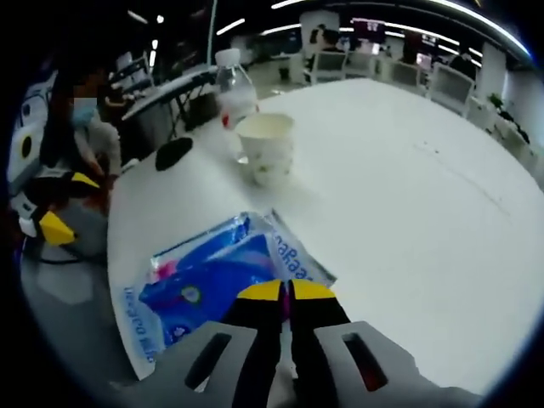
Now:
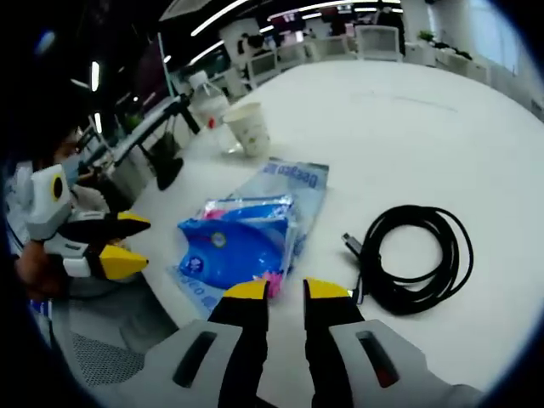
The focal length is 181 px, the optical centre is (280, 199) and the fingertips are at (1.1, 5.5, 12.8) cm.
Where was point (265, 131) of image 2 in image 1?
[285, 163]
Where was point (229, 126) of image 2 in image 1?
[239, 139]
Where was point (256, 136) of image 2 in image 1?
[270, 166]
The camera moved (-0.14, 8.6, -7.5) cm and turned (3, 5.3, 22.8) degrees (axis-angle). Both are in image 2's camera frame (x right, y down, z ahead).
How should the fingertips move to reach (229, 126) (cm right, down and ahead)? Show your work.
In image 1: (239, 139)
Lens distortion: too large to triangulate
Depth by eye ~ 26.7 cm
Right of the camera ~ -8.3 cm
Down from the camera ~ -11.8 cm
From the fingertips = (right, down, depth) - fingertips = (-8.3, -11.8, 26.7) - (1.1, 5.5, 12.8) = (-9.4, -17.3, 13.9) cm
Between the fingers? no
